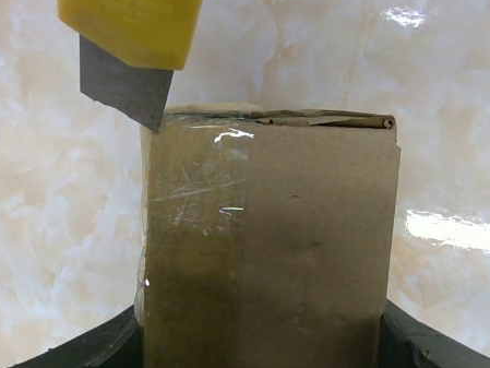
If you were moving the grey blade instead, would you move it right or left, as the camera sees it, to put it dead centre? -> right
If the grey blade were pushed directly toward the centre of the photo, which way would it move in the image, right or left? -> right
